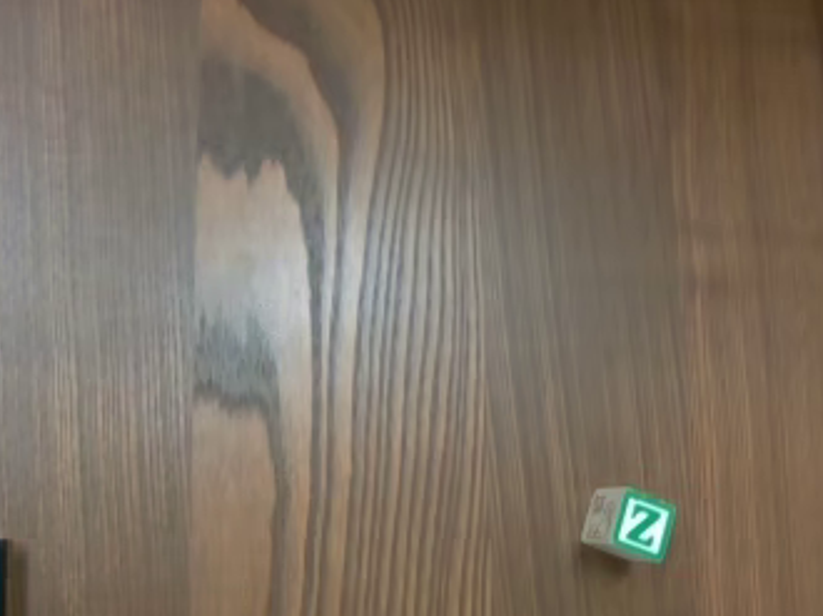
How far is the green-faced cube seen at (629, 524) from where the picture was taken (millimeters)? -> 398 mm
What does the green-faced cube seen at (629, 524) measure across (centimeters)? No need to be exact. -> 4 cm
